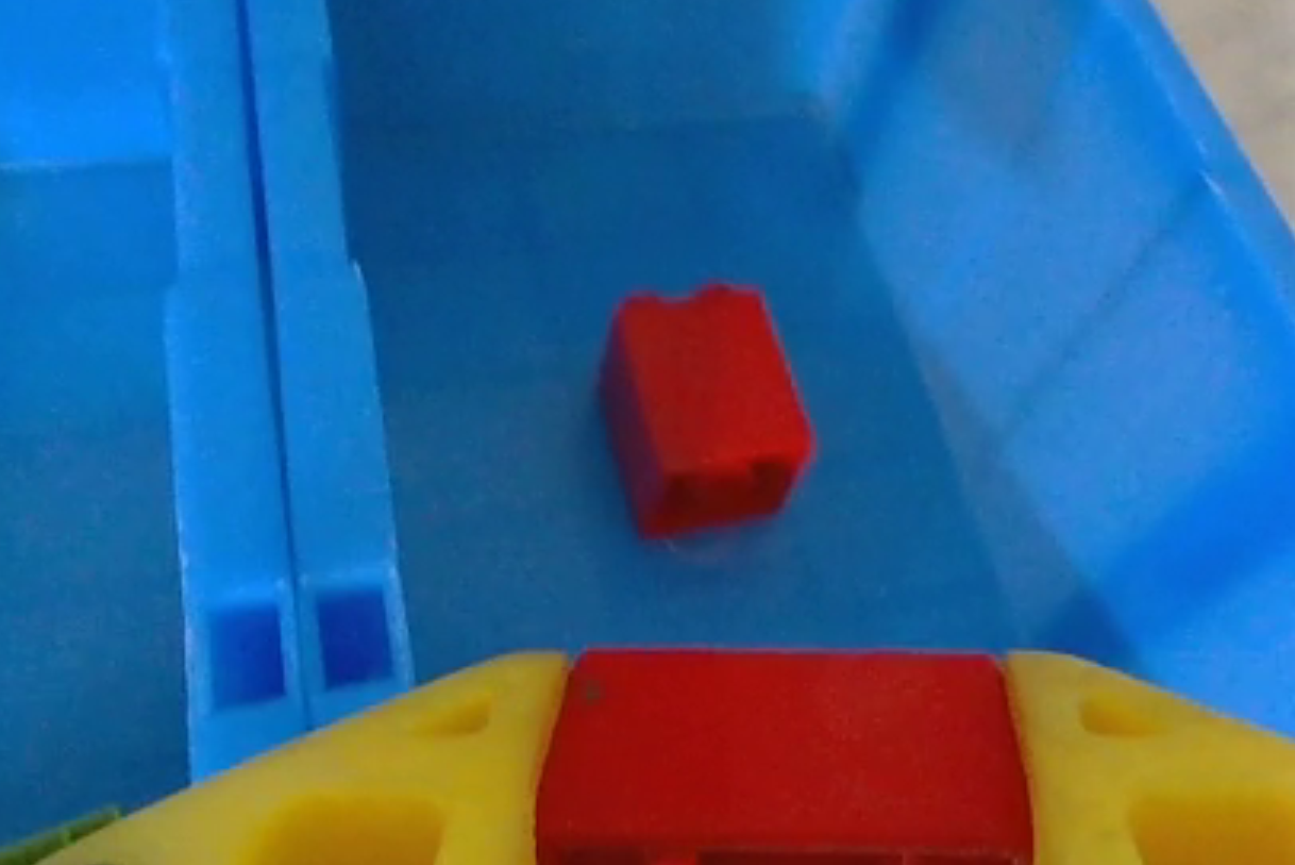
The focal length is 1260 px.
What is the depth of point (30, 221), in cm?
26.6
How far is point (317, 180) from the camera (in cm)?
16.1
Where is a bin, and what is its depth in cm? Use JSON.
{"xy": [1143, 323], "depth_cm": 22.0}
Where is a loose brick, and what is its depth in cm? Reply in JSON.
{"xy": [703, 406], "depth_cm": 24.4}
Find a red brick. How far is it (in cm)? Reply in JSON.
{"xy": [786, 754], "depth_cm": 7.8}
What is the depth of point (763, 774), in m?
0.077
